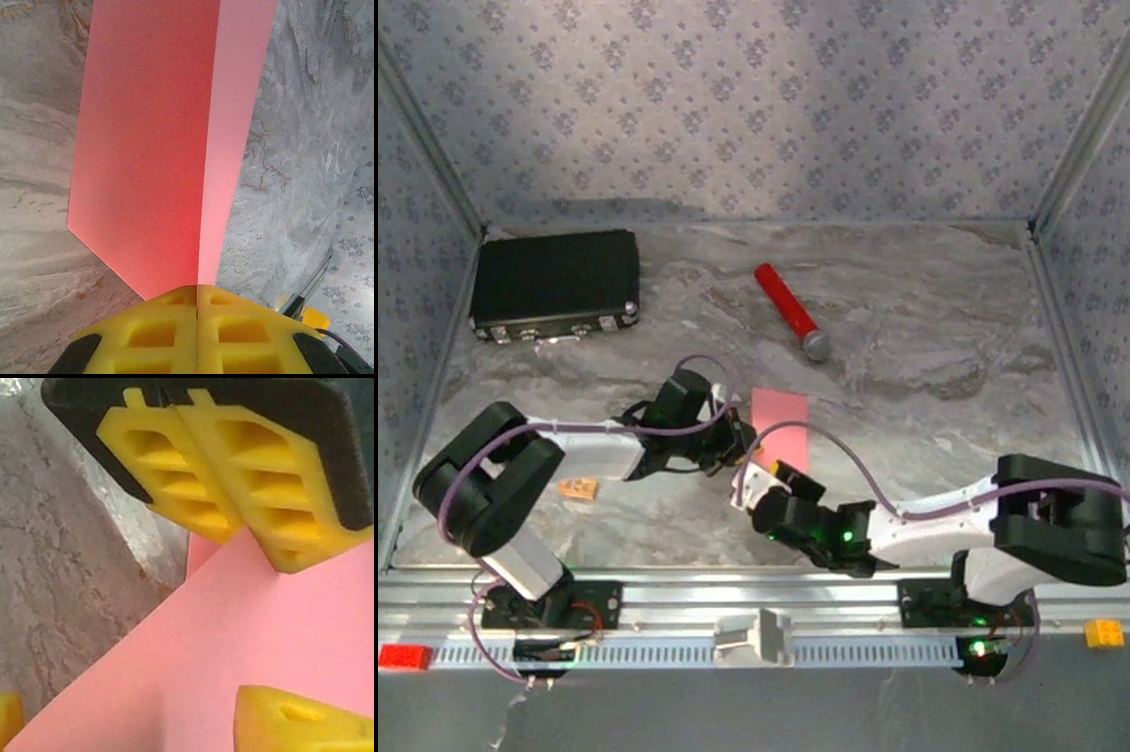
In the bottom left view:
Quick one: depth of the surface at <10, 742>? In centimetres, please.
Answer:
8.5
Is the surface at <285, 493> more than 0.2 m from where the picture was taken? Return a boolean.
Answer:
False
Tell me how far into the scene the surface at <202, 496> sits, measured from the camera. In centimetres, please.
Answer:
10.9
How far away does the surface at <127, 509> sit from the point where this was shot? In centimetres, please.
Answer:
16.0
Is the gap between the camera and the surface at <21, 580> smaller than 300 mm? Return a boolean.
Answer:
True
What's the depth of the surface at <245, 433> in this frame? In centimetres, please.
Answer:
8.7
